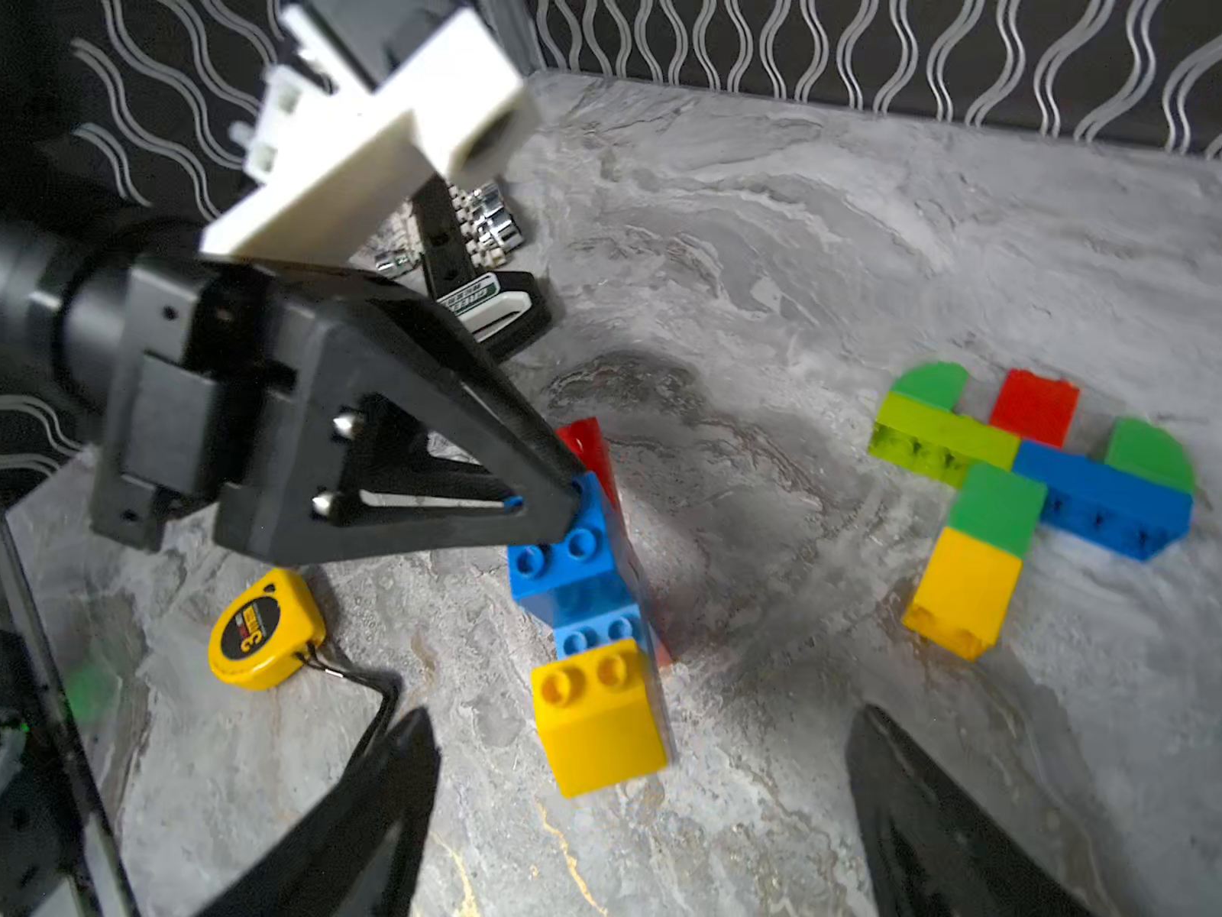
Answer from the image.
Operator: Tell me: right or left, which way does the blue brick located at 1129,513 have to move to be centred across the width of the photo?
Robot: left
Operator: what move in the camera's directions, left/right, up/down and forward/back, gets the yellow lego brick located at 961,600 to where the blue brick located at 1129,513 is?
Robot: right 7.4 centimeters, up 3.4 centimeters, forward 0.2 centimeters
